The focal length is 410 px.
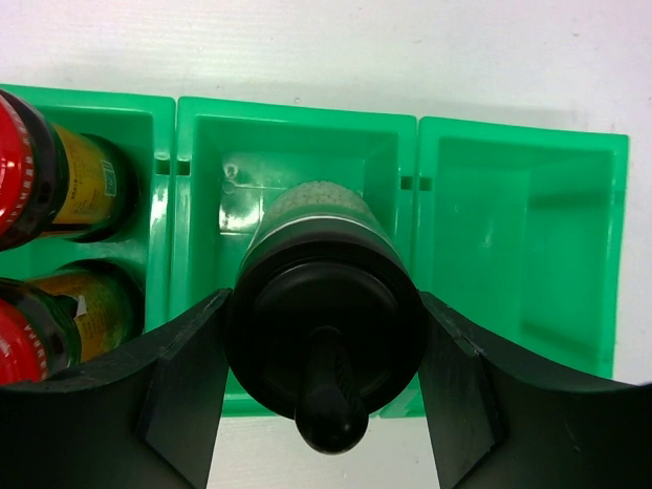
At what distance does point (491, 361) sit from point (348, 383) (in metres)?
0.030

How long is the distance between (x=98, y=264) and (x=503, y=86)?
0.977 feet

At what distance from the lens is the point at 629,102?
0.307 metres

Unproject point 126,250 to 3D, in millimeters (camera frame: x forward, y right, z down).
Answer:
(267, -130, 4)

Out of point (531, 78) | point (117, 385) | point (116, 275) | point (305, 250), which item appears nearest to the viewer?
point (117, 385)

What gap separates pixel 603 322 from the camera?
228 mm

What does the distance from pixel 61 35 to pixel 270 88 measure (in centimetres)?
13.8

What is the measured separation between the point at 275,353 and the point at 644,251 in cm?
32.5

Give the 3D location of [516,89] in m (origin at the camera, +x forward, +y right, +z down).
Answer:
(0.297, 0.138, -0.112)

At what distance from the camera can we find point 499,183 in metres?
0.296

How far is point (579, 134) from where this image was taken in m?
0.222

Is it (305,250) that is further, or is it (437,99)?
(437,99)

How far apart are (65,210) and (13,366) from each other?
70 millimetres

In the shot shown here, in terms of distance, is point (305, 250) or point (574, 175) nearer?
point (305, 250)

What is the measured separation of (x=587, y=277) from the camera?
0.238m

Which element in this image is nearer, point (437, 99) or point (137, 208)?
point (137, 208)

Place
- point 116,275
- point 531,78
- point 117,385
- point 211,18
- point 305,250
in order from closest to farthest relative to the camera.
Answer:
1. point 117,385
2. point 305,250
3. point 116,275
4. point 211,18
5. point 531,78

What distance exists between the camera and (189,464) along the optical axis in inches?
3.91

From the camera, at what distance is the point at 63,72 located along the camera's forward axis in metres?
0.262

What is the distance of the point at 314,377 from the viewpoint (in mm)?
91

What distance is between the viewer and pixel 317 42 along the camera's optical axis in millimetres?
280

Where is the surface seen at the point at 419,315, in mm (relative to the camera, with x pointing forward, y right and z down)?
(120, 27, 21)

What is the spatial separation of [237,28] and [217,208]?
0.399 ft
